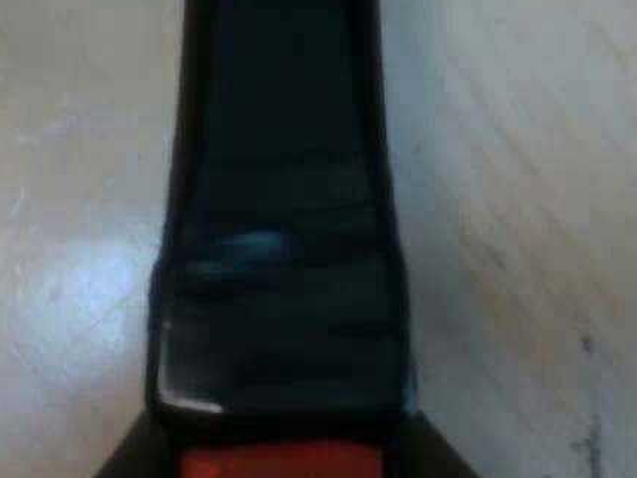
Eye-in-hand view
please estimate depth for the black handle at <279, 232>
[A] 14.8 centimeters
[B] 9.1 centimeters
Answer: [B] 9.1 centimeters
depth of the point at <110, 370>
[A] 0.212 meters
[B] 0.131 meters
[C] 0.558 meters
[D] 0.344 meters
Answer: [B] 0.131 meters
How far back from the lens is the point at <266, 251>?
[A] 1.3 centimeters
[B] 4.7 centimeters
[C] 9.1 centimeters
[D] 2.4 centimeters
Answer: [C] 9.1 centimeters
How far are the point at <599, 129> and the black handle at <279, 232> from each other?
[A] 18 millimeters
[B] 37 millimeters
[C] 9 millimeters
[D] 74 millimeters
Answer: [D] 74 millimeters
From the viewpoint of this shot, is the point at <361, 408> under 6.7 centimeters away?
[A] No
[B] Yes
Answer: [A] No
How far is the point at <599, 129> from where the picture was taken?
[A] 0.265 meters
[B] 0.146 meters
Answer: [B] 0.146 meters
